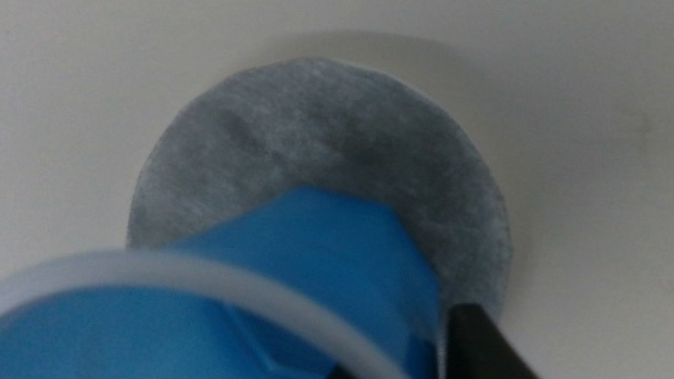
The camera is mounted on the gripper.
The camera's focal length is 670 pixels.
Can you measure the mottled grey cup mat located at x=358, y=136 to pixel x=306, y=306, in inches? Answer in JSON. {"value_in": 1.6}
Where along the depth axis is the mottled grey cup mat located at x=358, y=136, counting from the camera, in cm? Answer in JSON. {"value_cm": 15.8}
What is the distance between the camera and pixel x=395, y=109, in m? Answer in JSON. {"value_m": 0.156}
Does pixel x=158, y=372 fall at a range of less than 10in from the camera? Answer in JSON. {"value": true}
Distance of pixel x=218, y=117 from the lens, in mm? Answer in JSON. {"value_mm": 165}
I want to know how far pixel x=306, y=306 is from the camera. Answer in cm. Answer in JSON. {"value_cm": 15.0}
